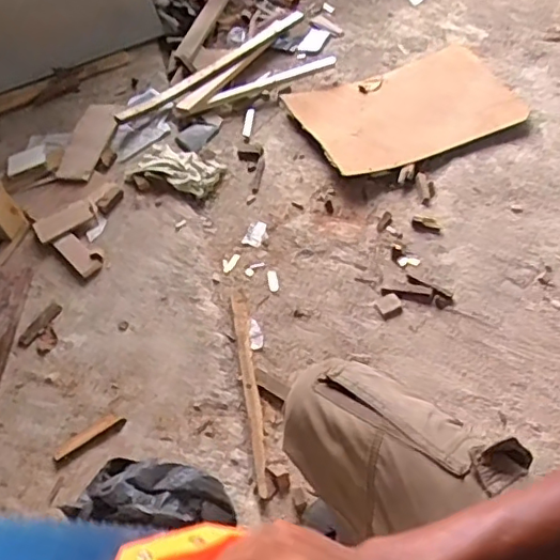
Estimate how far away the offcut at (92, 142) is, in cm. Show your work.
Opposite edges: (109, 103), (69, 181)
Real size ≈ 23.0 cm
Size in pixels = √((109 - 69)² + (181 - 103)²) = 88 px
Focal length ≈ 620 px
Distance from the camera = focal length × real size / size in pixels = 620 × 23.0 / 88 = 162.0 cm
